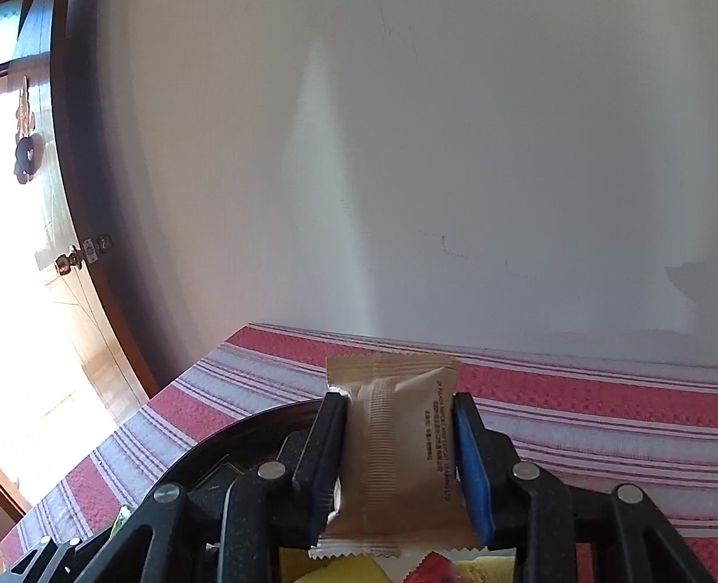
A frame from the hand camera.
In this image, which is closer: the tan snack packet at <397, 451> or the spot at pixel <429, 204>? Tell me briefly.
Answer: The tan snack packet at <397, 451> is nearer.
Is the spot at pixel <295, 193> less than 72 cm from the camera? Return a boolean.
Answer: true
Give the depth of the spot at pixel <603, 45> relative to the camera. Answer in centimeters. Round it. Tell me briefly.
Answer: Approximately 19 cm.
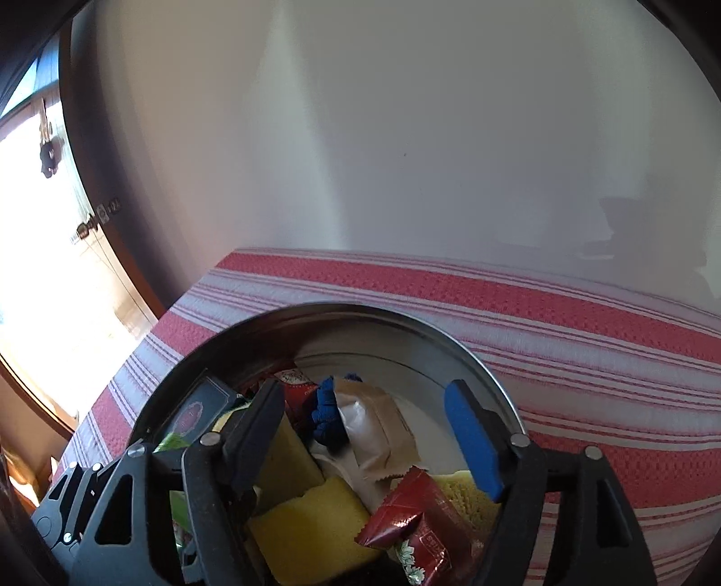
In this image, which is closer: the spot at pixel <383, 137> or the spot at pixel <209, 308>? Tell me briefly.
Answer: The spot at pixel <383, 137> is nearer.
Is the spot at pixel <516, 327> less than 44 cm from the camera? Return a boolean.
Answer: true
Give the depth of the spot at pixel <285, 121> relative to the camera. Answer in centimeters. Round it. Tell me briefly.
Answer: Approximately 31 cm.
